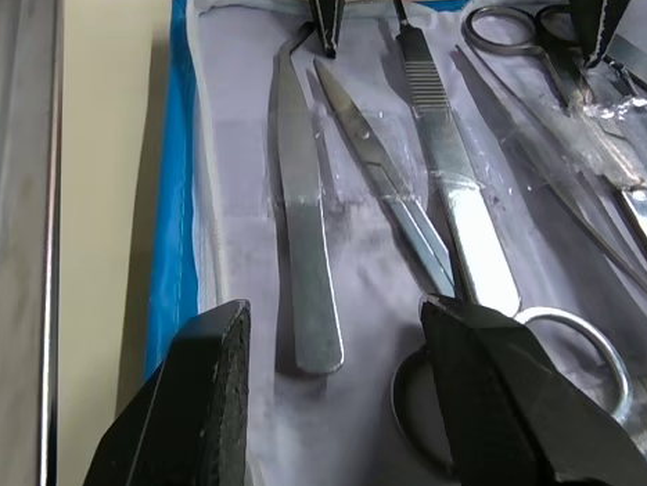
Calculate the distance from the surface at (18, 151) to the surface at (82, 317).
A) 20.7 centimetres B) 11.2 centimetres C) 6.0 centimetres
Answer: C)
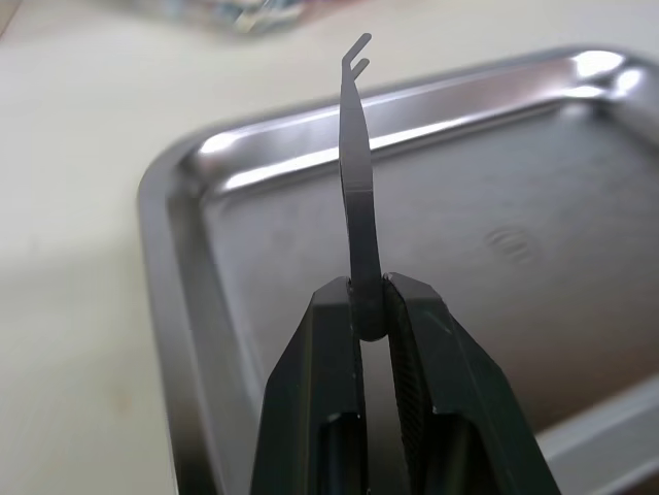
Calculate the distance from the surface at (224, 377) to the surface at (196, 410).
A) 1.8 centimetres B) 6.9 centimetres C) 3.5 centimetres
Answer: A)
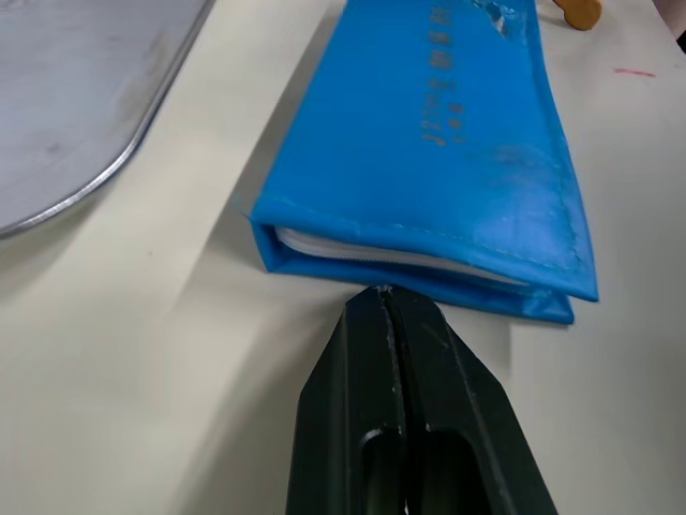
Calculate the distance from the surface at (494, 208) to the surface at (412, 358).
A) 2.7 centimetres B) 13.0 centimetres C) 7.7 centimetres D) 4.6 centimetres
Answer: D)
